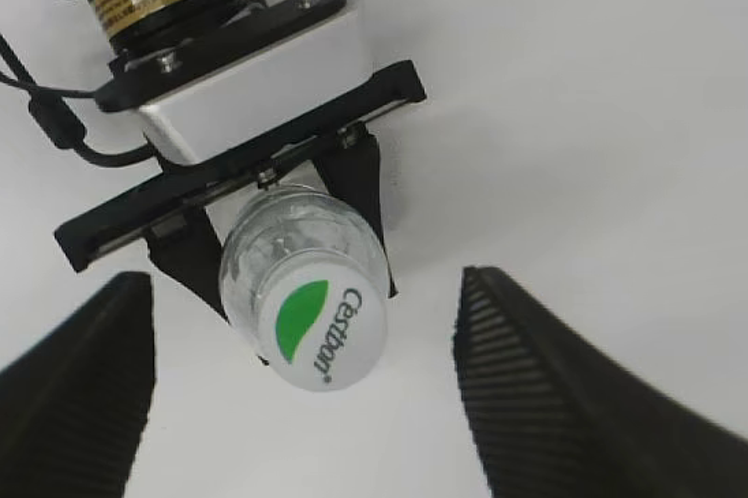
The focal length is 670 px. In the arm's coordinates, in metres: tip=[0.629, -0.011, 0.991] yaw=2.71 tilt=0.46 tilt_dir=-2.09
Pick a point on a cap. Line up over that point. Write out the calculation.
Cap: at (325, 334)
Spot straight below the gripper: (302, 293)
Offset right in the image ≈ 0.006 m
Offset up in the image ≈ -0.010 m
Image right, in the arm's axes = (cos(yaw), sin(yaw)) = (cos(2.71), sin(2.71)) = (-0.908, 0.418)
Image up, in the arm's axes = (-sin(yaw), cos(yaw)) = (-0.418, -0.908)
Move = offset right × image right + offset up × image up = 0.006 × (-0.908, 0.418) + (-0.010) × (-0.418, -0.908) = (-0.001, 0.012) m
Goal = tip + move = (0.629, -0.011) + (-0.001, 0.012) = (0.628, 0.001) m
Length of the move = √((-0.001)² + 0.012²) = 0.012 m
Lined up before the move (within 0.02 m)? 0.012 < 0.02, so yes
